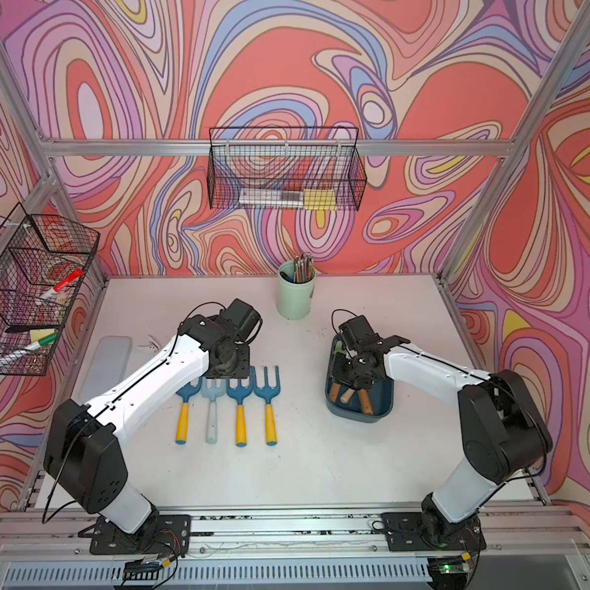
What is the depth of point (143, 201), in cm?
105.3
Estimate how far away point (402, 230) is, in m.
1.138
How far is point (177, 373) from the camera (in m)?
0.511
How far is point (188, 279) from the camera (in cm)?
125.9
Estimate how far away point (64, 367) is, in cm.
105.4
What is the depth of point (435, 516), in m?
0.660
